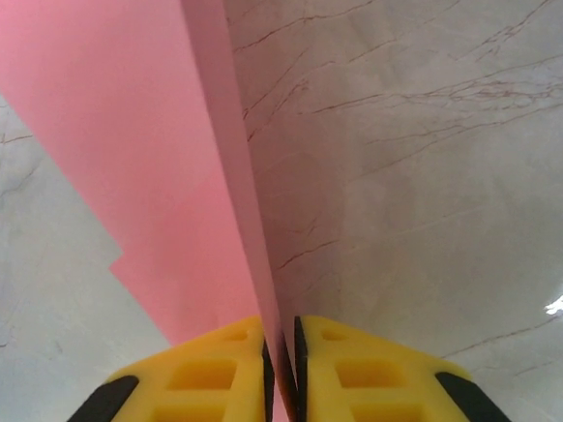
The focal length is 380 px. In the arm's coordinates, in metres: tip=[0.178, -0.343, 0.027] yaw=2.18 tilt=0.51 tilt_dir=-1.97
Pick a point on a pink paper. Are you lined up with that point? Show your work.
Pink paper: pixel (107, 51)
Going straight down, the gripper lands at: (297, 317)
Offset right in the image ≈ -0.057 m
Offset up in the image ≈ 0.077 m
Image right, in the arm's axes = (cos(yaw), sin(yaw)) = (cos(2.18), sin(2.18)) = (-0.572, 0.820)
Image up, in the arm's axes = (-sin(yaw), cos(yaw)) = (-0.820, -0.572)
Move = offset right × image right + offset up × image up = -0.057 × (-0.572, 0.820) + 0.077 × (-0.820, -0.572) = (-0.031, -0.091) m
New position = tip + move = (0.178, -0.343) + (-0.031, -0.091) = (0.147, -0.434) m
Length of the move = √((-0.031)² + (-0.091)²) = 0.096 m
Lined up (within 0.02 m)? 0.096 ≥ 0.02, so no
